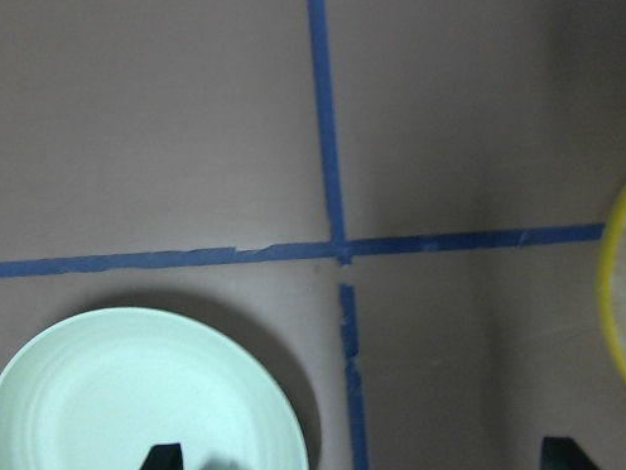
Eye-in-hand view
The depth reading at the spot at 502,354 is 350 mm.
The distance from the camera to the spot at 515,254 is 343 mm.
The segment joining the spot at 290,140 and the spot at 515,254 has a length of 148 mm.
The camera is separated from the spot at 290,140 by 346 mm.
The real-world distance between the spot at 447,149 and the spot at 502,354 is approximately 127 mm.
